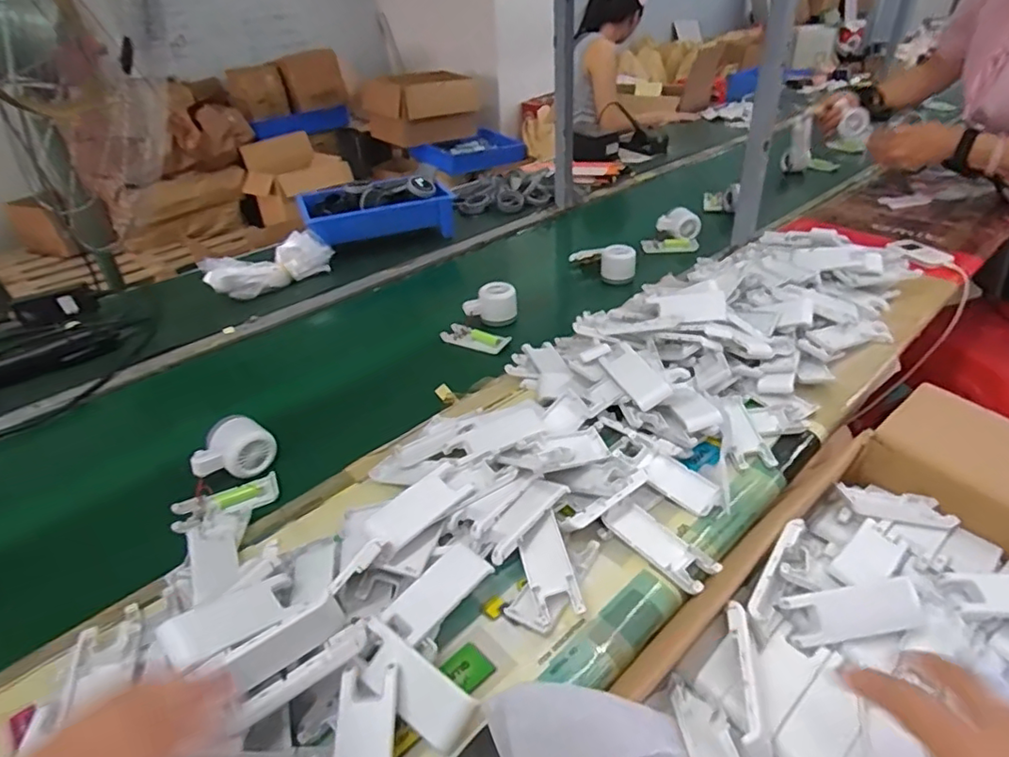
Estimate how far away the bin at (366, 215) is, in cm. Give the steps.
Edges: (300, 215), (454, 204)
True size ≈ 31.9 cm
Size in pixels = √((454 − 300)² + (215 − 204)²) = 154 px
Focal length ≈ 580 px
Distance = focal length × true size / size in pixels = 580 × 31.9 / 154 = 120.1 cm
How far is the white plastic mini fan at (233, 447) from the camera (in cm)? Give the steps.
Edges: (192, 454), (277, 454)
True size ≈ 9.4 cm
Size in pixels = 277 − 192 = 85 px
Distance = focal length × true size / size in pixels = 580 × 9.4 / 85 = 64.1 cm
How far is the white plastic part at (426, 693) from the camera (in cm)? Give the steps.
Edges: (368, 625), (473, 715)
True size ≈ 9.8 cm
Size in pixels = √((473 − 368)² + (715 − 625)²) = 138 px
Distance = focal length × true size / size in pixels = 580 × 9.8 / 138 = 41.2 cm
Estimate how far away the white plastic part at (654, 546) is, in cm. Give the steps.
Edges: (605, 513), (704, 586)
True size ≈ 11.0 cm
Size in pixels = √((704 − 605)² + (586 − 513)²) = 123 px
Distance = focal length × true size / size in pixels = 580 × 11.0 / 123 = 51.9 cm
